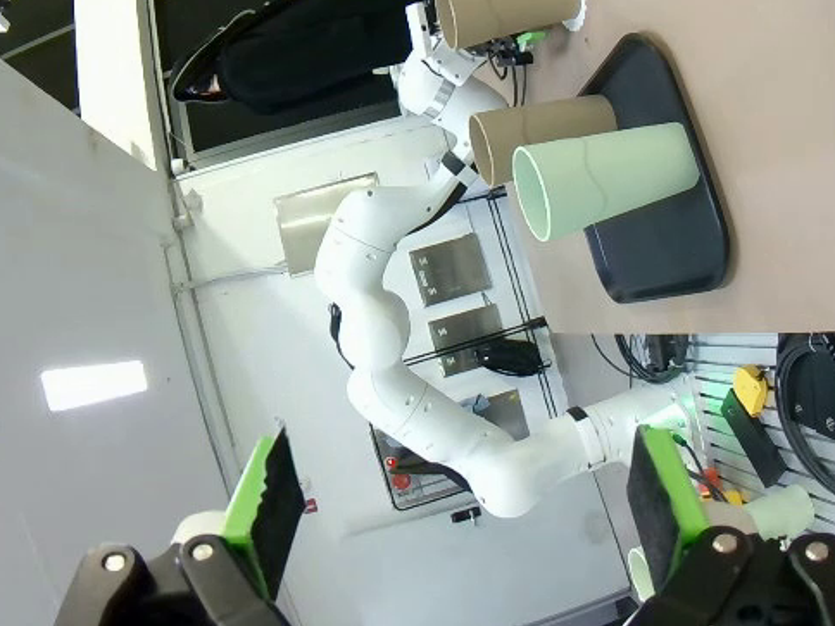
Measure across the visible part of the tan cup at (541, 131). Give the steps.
Physical size: about 16.7 cm
Edges: (474, 154), (612, 108)
Size in pixels = sqrt((612 - 474)^2 + (154 - 108)^2) = 145 px
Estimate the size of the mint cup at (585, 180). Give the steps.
Physical size: about 16.6 cm
Edges: (520, 197), (693, 154)
Size in pixels = sqrt((693 - 520)^2 + (197 - 154)^2) = 178 px
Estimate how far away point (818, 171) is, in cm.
38.9
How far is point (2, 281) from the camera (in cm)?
193.6
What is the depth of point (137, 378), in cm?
293.4
